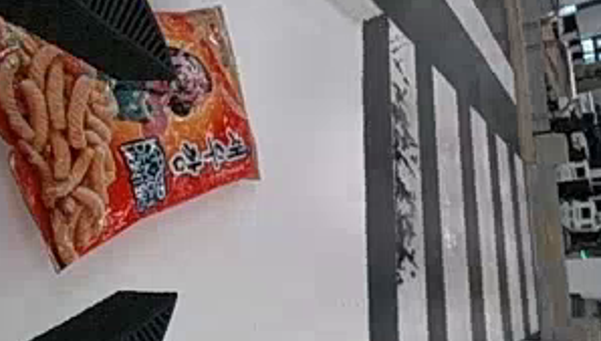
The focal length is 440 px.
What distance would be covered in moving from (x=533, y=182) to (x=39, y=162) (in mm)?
6811

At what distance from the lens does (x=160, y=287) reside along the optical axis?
1.225 ft

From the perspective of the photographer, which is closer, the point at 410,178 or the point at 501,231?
the point at 410,178

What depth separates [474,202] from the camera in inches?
147.74

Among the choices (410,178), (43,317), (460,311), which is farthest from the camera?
(460,311)

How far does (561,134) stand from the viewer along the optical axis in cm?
600.2

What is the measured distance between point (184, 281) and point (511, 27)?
704.3cm

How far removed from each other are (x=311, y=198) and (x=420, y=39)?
9.655 ft

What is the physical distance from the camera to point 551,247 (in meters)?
6.339

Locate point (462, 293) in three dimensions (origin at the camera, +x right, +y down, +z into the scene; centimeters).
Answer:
(121.9, 92.2, 317.5)

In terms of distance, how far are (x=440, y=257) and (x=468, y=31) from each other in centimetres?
259.6

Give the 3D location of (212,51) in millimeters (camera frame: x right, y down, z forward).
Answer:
(-78, -107, 402)

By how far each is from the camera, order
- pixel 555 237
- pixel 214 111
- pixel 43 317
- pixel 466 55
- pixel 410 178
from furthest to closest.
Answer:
pixel 555 237 → pixel 466 55 → pixel 410 178 → pixel 214 111 → pixel 43 317

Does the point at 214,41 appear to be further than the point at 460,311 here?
No

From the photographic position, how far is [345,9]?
703mm

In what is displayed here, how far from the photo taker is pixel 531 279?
532.6 centimetres

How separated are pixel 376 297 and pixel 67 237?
2025 mm

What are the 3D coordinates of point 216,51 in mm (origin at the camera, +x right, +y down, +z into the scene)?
(-75, -108, 408)

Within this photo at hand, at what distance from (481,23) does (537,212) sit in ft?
9.466

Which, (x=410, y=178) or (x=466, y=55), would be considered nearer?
(x=410, y=178)

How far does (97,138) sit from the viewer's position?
30.0cm

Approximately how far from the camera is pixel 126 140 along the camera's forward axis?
0.316 metres

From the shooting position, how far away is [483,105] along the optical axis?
174.83 inches
